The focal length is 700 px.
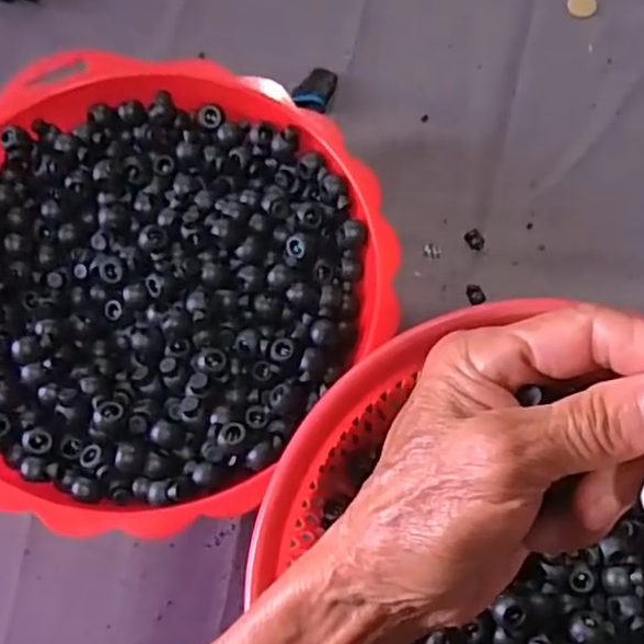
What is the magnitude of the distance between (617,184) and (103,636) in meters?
0.407

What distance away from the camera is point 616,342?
0.610 ft

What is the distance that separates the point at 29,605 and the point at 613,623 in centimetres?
29.8

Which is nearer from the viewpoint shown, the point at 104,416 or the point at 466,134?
the point at 104,416

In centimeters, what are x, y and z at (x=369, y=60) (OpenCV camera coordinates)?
(3.3, -17.3, 48.8)

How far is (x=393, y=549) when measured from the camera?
0.189 metres

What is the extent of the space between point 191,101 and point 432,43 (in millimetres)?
185

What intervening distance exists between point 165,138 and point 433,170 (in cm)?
16.6

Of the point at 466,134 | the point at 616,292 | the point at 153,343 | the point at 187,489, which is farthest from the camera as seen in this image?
the point at 466,134

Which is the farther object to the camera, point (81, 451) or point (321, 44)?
point (321, 44)

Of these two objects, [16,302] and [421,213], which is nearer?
[16,302]

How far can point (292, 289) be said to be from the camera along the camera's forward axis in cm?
36.7

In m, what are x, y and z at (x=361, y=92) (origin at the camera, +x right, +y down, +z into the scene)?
(0.027, -0.149, 0.477)

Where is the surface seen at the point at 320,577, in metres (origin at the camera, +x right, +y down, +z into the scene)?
(0.000, 0.077, 0.203)

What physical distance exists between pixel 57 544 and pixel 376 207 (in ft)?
0.819

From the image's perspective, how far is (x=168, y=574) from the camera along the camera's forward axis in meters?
0.373

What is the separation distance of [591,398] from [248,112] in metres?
0.274

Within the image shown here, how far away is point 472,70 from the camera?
0.484 m

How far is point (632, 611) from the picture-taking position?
0.985ft

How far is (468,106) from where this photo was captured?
47.3cm

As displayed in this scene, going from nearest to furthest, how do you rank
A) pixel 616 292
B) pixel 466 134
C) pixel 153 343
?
pixel 153 343, pixel 616 292, pixel 466 134

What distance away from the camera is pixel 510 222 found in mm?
441

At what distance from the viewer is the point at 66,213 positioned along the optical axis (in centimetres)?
38.9
